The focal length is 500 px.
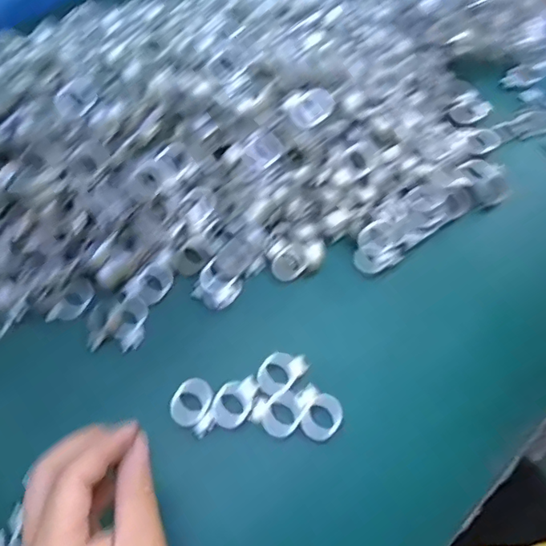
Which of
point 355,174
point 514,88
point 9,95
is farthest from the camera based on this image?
point 514,88

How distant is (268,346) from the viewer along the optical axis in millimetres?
437

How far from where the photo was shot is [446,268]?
474 millimetres

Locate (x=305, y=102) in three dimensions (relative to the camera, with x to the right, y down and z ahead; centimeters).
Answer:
(2.5, -13.0, 37.3)

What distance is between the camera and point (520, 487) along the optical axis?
449 millimetres

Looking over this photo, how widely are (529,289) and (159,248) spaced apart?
0.318 meters

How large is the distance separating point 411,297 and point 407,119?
0.514ft

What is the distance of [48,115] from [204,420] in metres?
0.246

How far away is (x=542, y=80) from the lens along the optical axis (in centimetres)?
52.8

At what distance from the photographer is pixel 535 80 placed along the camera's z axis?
0.524 metres

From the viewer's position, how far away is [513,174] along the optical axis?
480 millimetres

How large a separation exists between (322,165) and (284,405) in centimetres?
18.3

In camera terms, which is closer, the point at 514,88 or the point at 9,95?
the point at 9,95

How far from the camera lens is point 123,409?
39.6 cm

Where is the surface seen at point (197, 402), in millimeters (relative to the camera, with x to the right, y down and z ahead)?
(-54, 90, 361)

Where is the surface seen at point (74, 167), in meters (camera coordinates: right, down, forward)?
(-0.146, -0.077, 0.348)

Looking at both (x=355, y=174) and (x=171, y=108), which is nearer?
(x=171, y=108)

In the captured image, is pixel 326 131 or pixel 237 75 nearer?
pixel 237 75

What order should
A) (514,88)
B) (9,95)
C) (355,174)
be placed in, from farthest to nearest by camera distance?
(514,88), (355,174), (9,95)

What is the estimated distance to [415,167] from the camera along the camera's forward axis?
0.441 meters

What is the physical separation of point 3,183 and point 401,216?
313 mm

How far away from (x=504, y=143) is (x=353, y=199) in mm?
179

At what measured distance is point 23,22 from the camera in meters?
0.506
